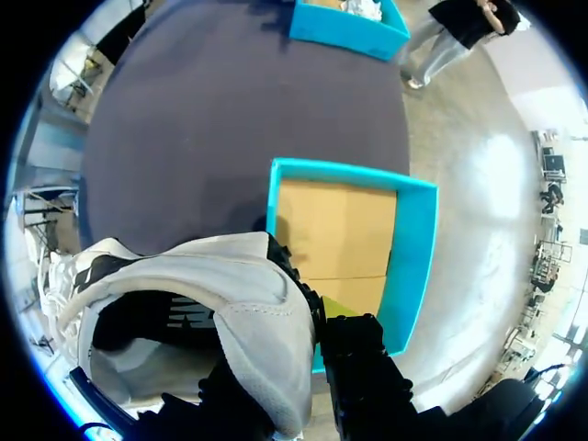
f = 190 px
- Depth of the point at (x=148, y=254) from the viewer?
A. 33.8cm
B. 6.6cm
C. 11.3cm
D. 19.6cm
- A
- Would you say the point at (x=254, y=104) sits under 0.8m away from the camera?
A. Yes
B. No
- A
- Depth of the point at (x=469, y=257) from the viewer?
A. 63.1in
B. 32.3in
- A
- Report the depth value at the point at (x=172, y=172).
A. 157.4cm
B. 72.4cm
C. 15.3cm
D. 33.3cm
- D
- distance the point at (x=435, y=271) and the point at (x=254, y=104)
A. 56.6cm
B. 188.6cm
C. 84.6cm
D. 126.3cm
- B
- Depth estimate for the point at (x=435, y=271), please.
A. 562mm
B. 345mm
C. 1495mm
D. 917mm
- C
